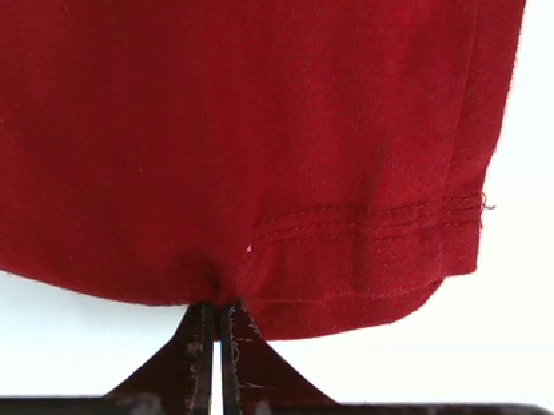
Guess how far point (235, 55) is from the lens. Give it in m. 0.118 m
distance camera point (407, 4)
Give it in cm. 11.7 cm
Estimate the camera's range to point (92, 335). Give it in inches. 5.9 in
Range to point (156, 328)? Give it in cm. 15.3 cm
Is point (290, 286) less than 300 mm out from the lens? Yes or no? Yes
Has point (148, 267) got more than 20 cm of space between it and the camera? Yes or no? No
